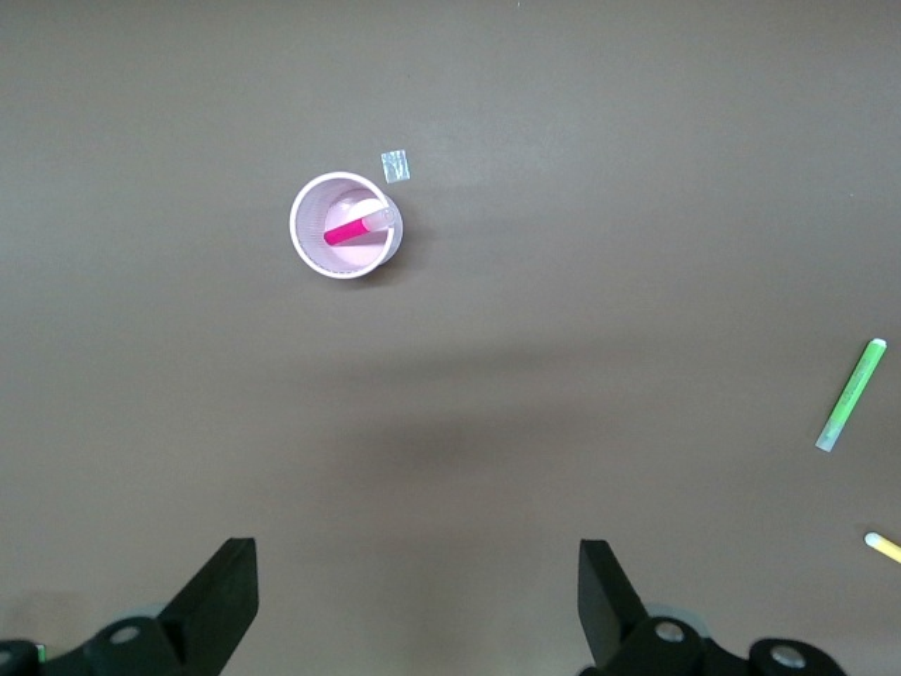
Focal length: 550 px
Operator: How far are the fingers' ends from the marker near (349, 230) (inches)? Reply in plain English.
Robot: Approximately 15.6 inches.
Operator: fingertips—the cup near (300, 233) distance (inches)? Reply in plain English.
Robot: Estimated at 15.0 inches.
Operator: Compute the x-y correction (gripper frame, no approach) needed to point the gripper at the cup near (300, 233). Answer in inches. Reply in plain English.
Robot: The gripper should go 5.0 inches left and 5.2 inches up.
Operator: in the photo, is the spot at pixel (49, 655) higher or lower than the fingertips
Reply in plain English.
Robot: In the photo, the spot at pixel (49, 655) appears lower than the fingertips.
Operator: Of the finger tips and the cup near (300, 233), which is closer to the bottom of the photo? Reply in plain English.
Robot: The finger tips are closer to the bottom edge than the cup near (300, 233).
